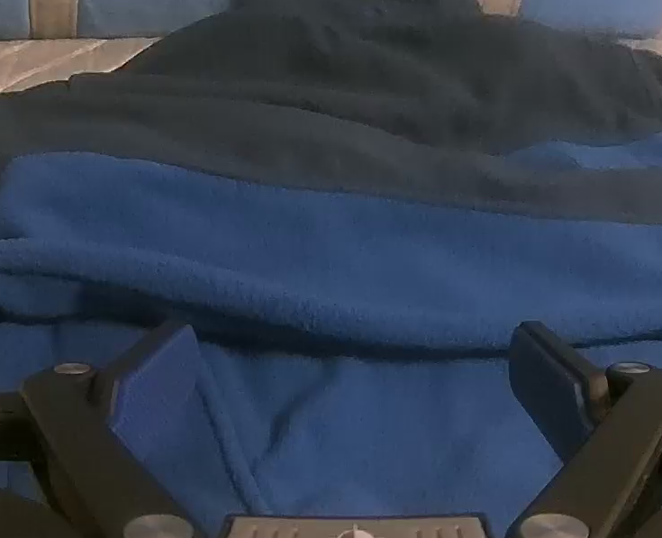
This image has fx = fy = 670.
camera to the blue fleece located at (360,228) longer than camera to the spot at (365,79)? No.
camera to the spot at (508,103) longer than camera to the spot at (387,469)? Yes.
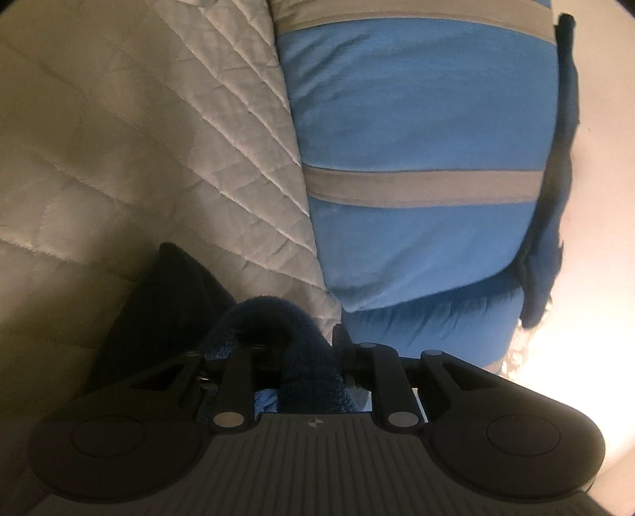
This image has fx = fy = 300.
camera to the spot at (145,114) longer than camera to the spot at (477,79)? No.
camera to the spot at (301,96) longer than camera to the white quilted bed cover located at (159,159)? Yes.
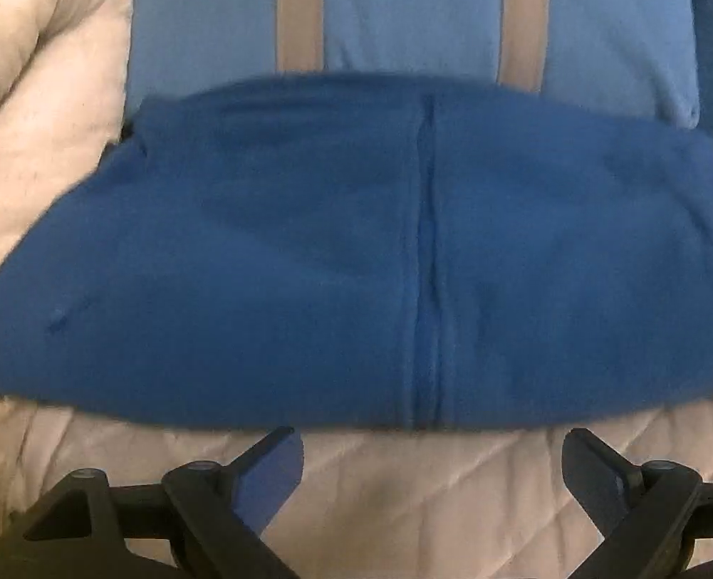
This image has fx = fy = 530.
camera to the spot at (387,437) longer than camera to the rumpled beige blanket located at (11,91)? No.
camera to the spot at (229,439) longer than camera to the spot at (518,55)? No.
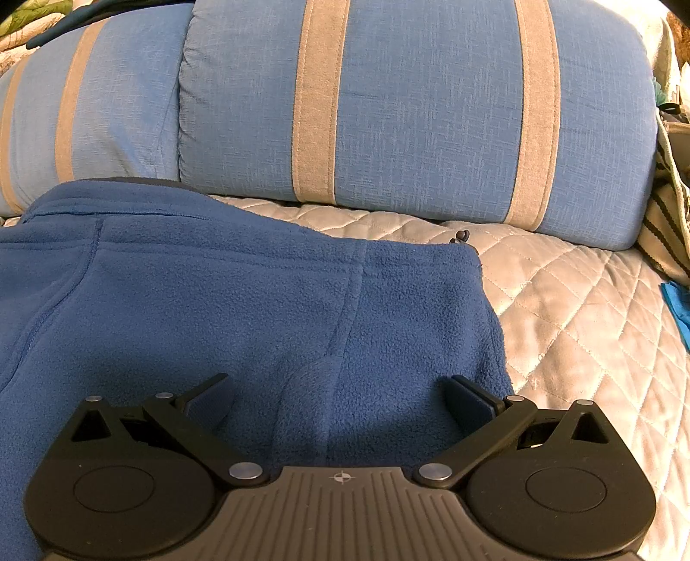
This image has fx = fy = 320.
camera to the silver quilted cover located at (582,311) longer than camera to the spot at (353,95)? No.
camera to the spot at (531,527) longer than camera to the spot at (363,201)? No.
